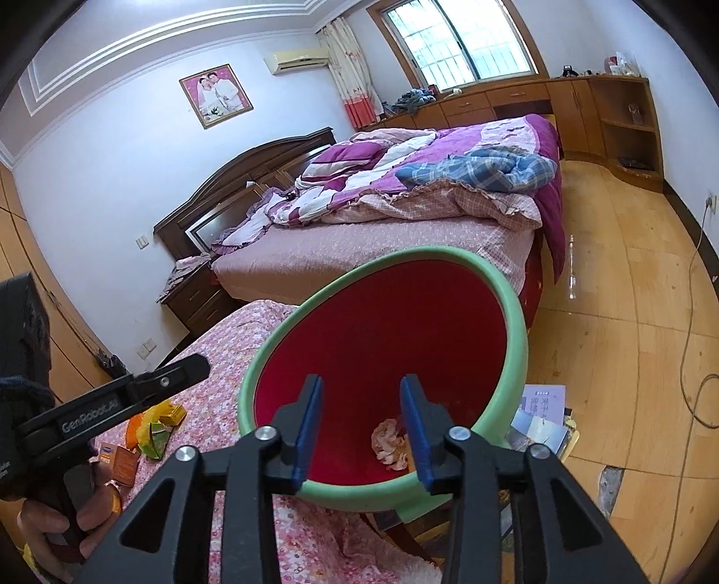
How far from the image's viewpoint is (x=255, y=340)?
1.165 feet

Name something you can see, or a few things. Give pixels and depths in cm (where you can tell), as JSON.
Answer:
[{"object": "crumpled pinkish wad", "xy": [388, 440]}, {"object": "cord", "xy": [692, 314]}, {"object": "bin", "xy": [516, 314], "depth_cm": 16.0}]

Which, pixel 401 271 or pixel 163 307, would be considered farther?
pixel 163 307

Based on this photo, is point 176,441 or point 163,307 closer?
point 176,441

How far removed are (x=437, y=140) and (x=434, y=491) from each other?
186.6 cm

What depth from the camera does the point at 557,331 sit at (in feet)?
2.41

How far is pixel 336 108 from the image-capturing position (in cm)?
266.7

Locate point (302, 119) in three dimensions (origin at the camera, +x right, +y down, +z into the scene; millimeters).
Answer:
(-625, -2080, 2399)

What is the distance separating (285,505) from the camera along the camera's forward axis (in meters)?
0.15

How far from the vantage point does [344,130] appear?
280.4cm

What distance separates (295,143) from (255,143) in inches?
16.76

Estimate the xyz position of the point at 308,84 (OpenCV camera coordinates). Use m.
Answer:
(-0.601, -2.628, 2.331)

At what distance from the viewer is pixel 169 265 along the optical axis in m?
1.79

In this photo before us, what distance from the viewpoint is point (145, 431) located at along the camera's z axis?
0.24 meters

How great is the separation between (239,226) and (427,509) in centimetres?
220.2

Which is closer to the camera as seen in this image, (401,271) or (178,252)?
(401,271)

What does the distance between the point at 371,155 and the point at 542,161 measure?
3.890 feet

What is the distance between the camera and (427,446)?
0.245 feet
